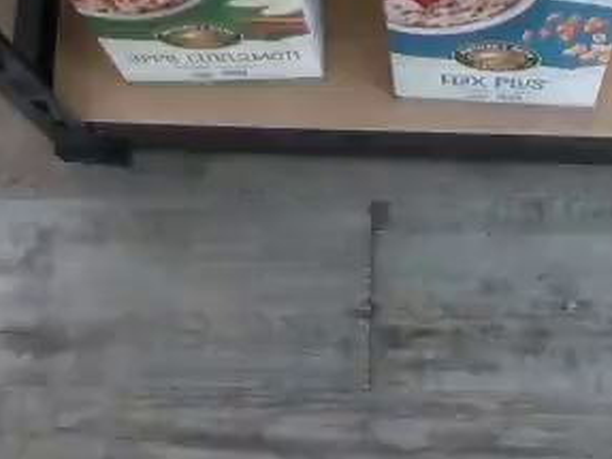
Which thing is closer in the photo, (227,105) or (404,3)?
(404,3)

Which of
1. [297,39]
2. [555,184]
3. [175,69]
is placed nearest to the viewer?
[297,39]

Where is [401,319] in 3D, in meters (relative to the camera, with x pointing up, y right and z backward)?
(-0.060, 0.065, -0.868)

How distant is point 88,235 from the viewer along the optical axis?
0.91 metres

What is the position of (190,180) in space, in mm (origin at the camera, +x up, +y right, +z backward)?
(33, -80, -908)

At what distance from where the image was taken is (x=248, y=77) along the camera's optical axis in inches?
32.25

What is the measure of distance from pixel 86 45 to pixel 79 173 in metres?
0.11

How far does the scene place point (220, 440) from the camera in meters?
0.87

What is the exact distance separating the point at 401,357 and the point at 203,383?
0.14 m

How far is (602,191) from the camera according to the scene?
2.851 ft

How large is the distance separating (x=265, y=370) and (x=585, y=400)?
8.55 inches

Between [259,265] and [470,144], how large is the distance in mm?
169

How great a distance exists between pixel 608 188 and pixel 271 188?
0.23 meters

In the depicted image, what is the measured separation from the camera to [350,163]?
0.90 m

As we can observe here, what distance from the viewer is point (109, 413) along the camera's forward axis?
88.2cm

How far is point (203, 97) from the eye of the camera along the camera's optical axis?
83.4 centimetres

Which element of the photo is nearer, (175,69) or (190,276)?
(175,69)

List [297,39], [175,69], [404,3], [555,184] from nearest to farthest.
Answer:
[404,3], [297,39], [175,69], [555,184]

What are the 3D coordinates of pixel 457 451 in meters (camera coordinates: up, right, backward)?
(-0.148, 0.101, -0.845)

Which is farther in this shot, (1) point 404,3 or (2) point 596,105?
(2) point 596,105

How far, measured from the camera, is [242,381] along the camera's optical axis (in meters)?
0.87

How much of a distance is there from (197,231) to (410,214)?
148 millimetres

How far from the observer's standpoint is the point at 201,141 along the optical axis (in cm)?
88.1
